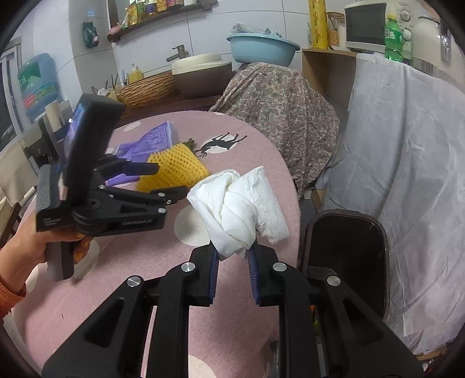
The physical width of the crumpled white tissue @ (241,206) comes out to 52 millimetres.
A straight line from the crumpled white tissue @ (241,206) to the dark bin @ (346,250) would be 492 millimetres long.
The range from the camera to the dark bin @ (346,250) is 428 millimetres.
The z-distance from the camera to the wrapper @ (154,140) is 291 millimetres.
